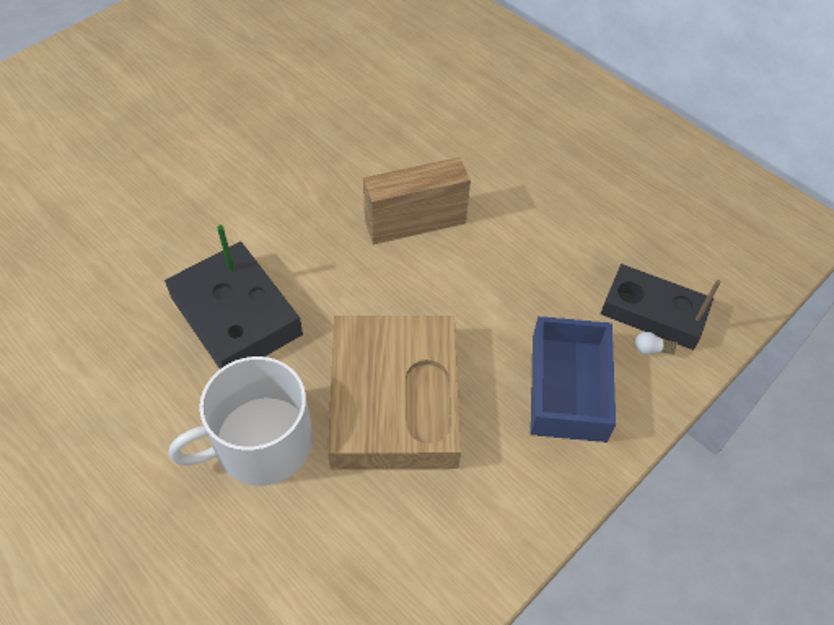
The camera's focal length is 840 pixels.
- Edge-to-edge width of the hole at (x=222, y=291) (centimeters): 2.1 cm
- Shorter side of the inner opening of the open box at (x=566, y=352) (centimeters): 6.2 cm
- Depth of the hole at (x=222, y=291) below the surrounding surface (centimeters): 0.6 cm
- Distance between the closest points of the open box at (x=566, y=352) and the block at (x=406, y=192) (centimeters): 16.3 cm
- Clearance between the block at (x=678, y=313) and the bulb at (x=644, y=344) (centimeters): 0.8 cm
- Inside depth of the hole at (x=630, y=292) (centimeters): 2.0 cm
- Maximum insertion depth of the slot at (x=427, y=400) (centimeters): 0.9 cm
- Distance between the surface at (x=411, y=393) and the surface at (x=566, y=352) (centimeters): 16.9 cm
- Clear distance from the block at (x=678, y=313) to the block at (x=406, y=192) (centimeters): 17.6 cm
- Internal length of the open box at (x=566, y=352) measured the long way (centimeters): 10.0 cm
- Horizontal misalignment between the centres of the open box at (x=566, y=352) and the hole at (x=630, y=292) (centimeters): 12.2 cm
